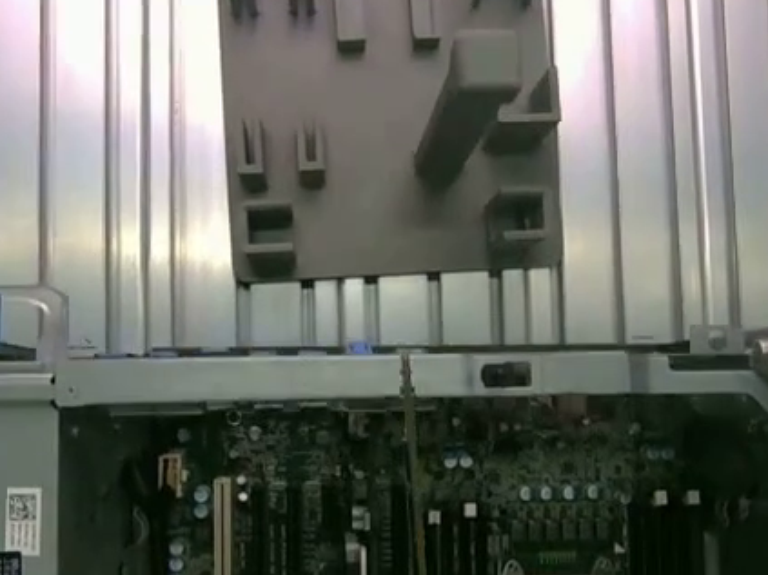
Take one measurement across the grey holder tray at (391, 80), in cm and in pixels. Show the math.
Real span ≈ 20.0 cm
Opposite edges: (226, 109), (556, 90)
Apparent span = √((556 - 226)² + (109 - 90)²) = 331 px
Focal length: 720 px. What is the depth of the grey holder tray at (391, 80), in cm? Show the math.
Depth = focal length · real span / apparent span = 720 · 20.0 / 331 = 43.5 cm
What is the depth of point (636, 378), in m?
0.291
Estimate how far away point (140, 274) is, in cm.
44.0
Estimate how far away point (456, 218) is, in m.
0.451
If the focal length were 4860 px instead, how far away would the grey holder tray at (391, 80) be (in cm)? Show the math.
Depth = focal length · real span / apparent span = 4860 · 20.0 / 331 = 293.7 cm
